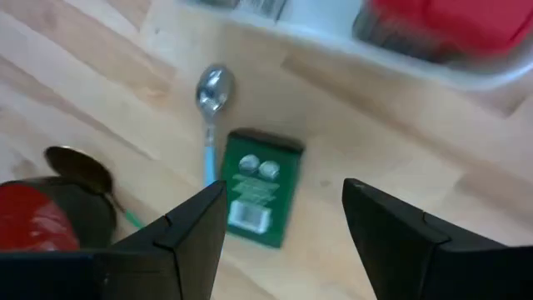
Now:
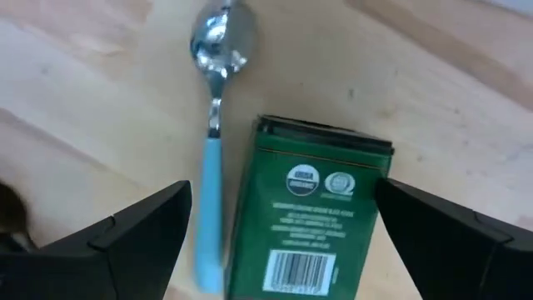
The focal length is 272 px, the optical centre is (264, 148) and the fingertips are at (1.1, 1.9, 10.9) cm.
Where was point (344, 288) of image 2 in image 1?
[275, 230]
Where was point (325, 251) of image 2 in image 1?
[263, 206]
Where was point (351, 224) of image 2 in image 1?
[278, 192]
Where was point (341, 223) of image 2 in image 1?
[273, 191]
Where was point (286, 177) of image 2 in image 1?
[240, 165]
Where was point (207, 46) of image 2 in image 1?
[206, 92]
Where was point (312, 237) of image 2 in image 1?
[256, 197]
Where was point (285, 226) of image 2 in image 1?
[239, 189]
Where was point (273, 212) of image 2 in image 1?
[232, 181]
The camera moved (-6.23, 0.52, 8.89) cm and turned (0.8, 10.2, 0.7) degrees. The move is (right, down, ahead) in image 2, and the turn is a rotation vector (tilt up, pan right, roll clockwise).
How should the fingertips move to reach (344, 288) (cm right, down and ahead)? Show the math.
Match in image 1: (275, 230)
Lens distortion: small
With the camera's turn undone = (275, 230) rotated by (-0.8, -10.2, -0.7) degrees = (227, 235)
Disparity in x = 227 − 344 = -117 px
Pixels from centre = 227 − 264 = -37 px
Depth = (focal length × move right − pixels from centre × move ahead) ÷ disparity = (272 × (-6.23) − (-37) × 8.89) ÷ (-117) = (-1694.56 − (-328.93)) ÷ (-117) = -1365.63 ÷ (-117) = 11.7 cm
Right of the camera = (x − centre x) × depth ÷ focal length = (344 − 264) × 11.7 ÷ 272 = 3.4 cm
Down from the camera = (y − centre y) × depth ÷ focal length = (288 − 148) × 11.7 ÷ 272 = 6.0 cm
From the fingertips = (right, down, depth) − fingertips = (3.4, 6.0, 11.7) − (1.1, 1.9, 10.9) = (2.3, 4.1, 0.8) cm
If I closed now, would that point be between the fingertips? no
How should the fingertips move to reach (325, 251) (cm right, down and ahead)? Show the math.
Match in image 1: (263, 206)
Lens distortion: small
With the camera's turn undone = (263, 206) rotated by (-0.8, -10.2, -0.7) degrees = (215, 211)
Disparity in x = 215 − 325 = -110 px
Pixels from centre = 215 − 264 = -49 px
Depth = (focal length × move right − pixels from centre × move ahead) ÷ disparity = (272 × (-6.23) − (-49) × 8.89) ÷ (-110) = (-1694.56 − (-435.61)) ÷ (-110) = -1258.95 ÷ (-110) = 11.4 cm
Right of the camera = (x − centre x) × depth ÷ focal length = (325 − 264) × 11.4 ÷ 272 = 2.6 cm
Down from the camera = (y − centre y) × depth ÷ focal length = (251 − 148) × 11.4 ÷ 272 = 4.3 cm
From the fingertips = (right, down, depth) − fingertips = (2.6, 4.3, 11.4) − (1.1, 1.9, 10.9) = (1.5, 2.4, 0.5) cm
If I closed now, would that point be between the fingertips? no
